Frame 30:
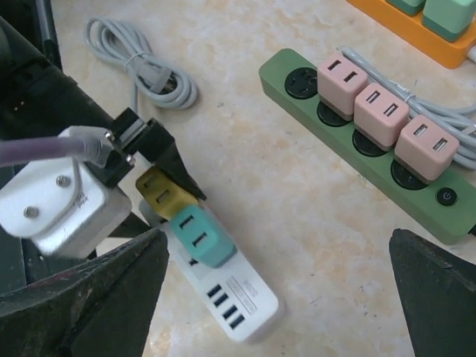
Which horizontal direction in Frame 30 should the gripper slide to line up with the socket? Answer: Right.
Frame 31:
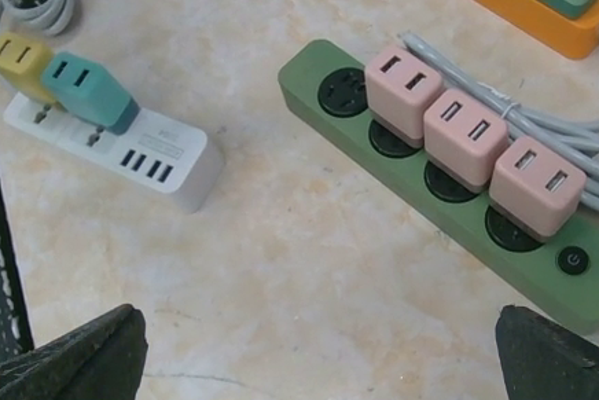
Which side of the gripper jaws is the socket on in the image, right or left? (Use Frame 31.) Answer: Right.
